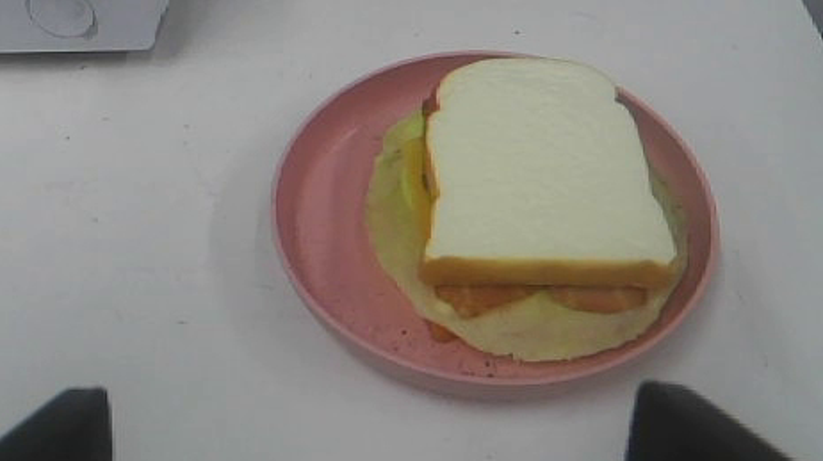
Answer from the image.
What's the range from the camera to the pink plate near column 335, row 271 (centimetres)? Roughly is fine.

43 cm

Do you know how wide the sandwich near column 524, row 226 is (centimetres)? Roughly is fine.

13 cm

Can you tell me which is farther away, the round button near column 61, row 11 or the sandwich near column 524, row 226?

the round button

